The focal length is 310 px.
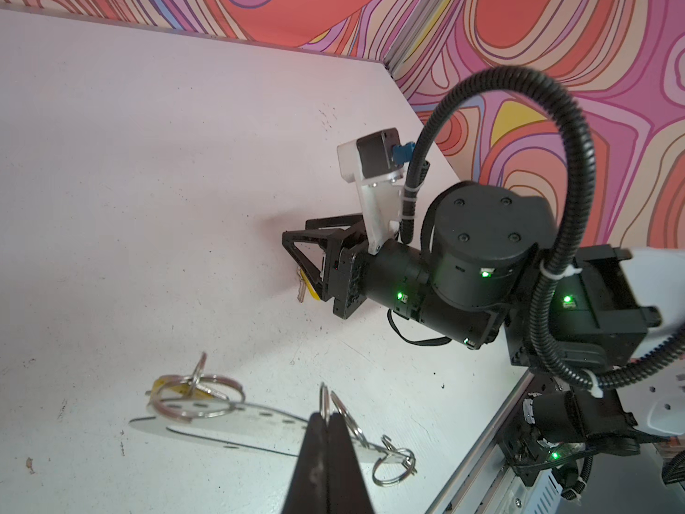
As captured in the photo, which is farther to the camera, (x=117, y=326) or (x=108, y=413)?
(x=117, y=326)

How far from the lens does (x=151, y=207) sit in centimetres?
34.0

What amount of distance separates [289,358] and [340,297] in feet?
0.376

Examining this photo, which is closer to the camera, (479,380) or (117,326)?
(117,326)

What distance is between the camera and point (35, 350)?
0.240 metres

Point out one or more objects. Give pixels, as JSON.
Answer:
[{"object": "yellow tag", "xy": [177, 388]}, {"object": "keys", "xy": [303, 289]}, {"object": "keyring", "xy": [226, 406]}]

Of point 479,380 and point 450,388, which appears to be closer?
point 450,388

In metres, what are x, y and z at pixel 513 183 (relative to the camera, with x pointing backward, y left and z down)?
(-0.740, -0.389, -0.157)

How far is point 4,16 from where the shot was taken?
0.346m

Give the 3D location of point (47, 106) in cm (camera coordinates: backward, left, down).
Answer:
(-32.8, 33.0, -15.6)

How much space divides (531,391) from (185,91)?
688mm

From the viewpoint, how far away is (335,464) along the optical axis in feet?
0.238

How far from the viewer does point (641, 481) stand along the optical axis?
58.0 cm

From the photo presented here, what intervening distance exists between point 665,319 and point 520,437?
334 mm

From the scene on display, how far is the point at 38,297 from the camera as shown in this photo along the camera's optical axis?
255 millimetres

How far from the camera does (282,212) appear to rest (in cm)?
43.2

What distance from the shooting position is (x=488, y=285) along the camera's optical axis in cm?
19.8

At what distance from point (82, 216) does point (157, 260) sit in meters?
0.081
